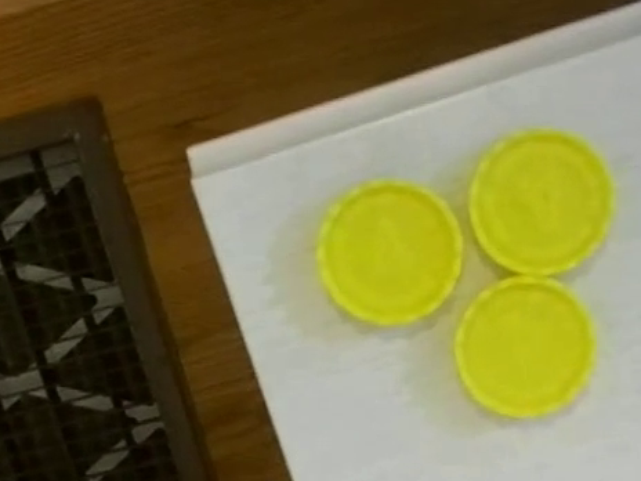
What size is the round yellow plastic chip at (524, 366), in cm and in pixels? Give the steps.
Real size ≈ 3.2 cm
Opposite edges: (524, 277), (524, 416)
Size in the image = 416 - 277 = 139 px
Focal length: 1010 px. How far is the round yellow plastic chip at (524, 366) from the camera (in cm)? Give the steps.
Depth = focal length · real size / size in the image = 1010 · 3.2 / 139 = 23.3 cm
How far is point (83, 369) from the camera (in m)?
0.911
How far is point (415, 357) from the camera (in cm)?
23.4
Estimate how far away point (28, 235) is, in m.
0.877
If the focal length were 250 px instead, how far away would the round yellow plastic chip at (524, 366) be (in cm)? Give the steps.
Depth = focal length · real size / size in the image = 250 · 3.2 / 139 = 5.8 cm
